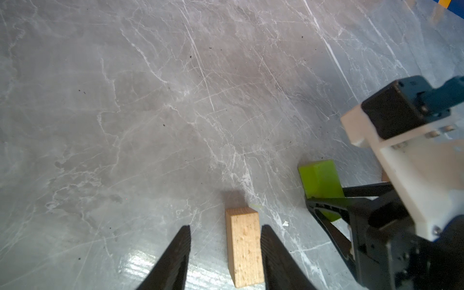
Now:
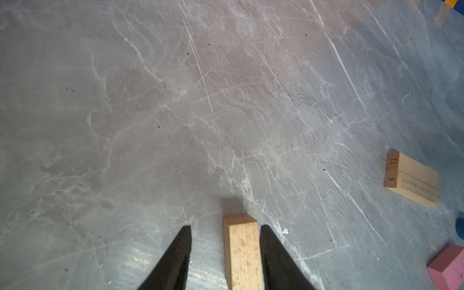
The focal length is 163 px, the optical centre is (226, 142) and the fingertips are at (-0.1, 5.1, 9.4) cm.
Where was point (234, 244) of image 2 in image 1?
[236, 233]
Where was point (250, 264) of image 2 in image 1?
[251, 252]
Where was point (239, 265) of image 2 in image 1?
[241, 253]
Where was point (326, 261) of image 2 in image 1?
[325, 253]
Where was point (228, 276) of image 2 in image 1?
[230, 265]
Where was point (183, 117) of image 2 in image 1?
[186, 116]
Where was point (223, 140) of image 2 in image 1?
[224, 137]
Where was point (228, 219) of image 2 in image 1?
[230, 211]
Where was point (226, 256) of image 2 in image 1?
[228, 246]
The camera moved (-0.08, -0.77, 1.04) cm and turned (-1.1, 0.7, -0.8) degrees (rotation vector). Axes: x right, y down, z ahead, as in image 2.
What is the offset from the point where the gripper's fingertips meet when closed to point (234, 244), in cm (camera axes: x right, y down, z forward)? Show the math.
Same point in image 1: (236, 233)
Lens distortion: small
Corrected for the turn = (236, 233) rotated by (1.1, -0.7, 0.8) degrees = (233, 229)
Disparity in y = 229 − 244 = -15 px
Pixels from centre = 229 − 142 = 87 px
Depth = (focal length × move down − pixels from centre × move ahead) / disparity = (163 × (-0.77) − 87 × 1.04) / (-15) = (-125.51 − 90.48) / (-15) = -215.99 / (-15) = 14.4 cm
Right of the camera ≈ 0.8 cm
Down from the camera ≈ 8.5 cm
Offset = (right, down, depth) − fingertips = (0.8, 8.5, 14.4) − (-0.1, 5.1, 9.4) = (0.9, 3.4, 5.0) cm
Would closing now pinch that exact spot? no
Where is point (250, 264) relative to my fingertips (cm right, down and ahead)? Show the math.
Same point in image 1: (251, 252)
Lens distortion: small
Corrected for the turn = (251, 252) rotated by (1.1, -0.7, 0.8) degrees = (247, 248)
Disparity in y = 248 − 264 = -16 px
Pixels from centre = 248 − 142 = 106 px
Depth = (focal length × move down − pixels from centre × move ahead) / disparity = (163 × (-0.77) − 106 × 1.04) / (-16) = (-125.51 − 110.24) / (-16) = -235.75 / (-16) = 14.7 cm
Right of the camera ≈ 2.2 cm
Down from the camera ≈ 10.3 cm
Offset = (right, down, depth) − fingertips = (2.2, 10.3, 14.7) − (-0.1, 5.1, 9.4) = (2.3, 5.2, 5.3) cm
Would closing now pinch that exact spot? no
